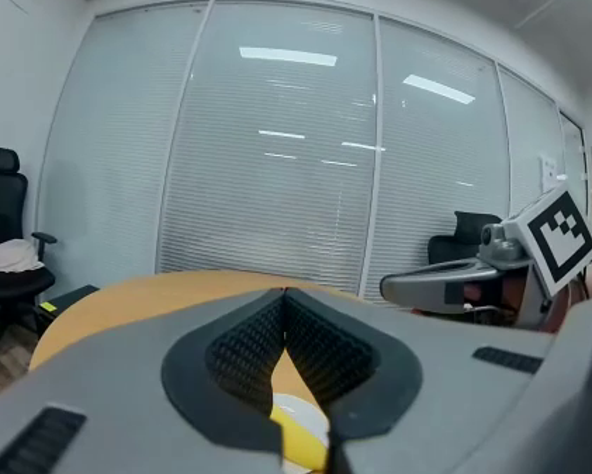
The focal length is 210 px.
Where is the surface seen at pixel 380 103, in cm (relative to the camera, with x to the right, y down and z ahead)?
(48.1, -71.2, 97.4)

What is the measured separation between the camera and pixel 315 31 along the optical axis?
881mm

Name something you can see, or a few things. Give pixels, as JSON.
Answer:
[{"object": "corn cob", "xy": [300, 425]}]

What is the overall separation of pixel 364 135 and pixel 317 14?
0.869 m

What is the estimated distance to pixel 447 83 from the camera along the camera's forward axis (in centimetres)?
98.0

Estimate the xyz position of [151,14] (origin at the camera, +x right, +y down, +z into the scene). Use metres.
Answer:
(-1.024, -1.487, 0.762)

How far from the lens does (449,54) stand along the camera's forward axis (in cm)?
94.5

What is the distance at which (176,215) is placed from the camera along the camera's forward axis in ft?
3.289

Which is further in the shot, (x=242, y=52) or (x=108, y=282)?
(x=108, y=282)

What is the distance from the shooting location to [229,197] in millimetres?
1008

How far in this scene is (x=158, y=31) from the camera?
80.1cm

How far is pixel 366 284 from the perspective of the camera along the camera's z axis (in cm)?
112.5

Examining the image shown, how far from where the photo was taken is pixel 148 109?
898mm

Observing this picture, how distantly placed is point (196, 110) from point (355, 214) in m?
1.010

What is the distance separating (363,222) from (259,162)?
0.613m

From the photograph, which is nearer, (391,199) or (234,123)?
(234,123)

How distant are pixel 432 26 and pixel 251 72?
1.400m
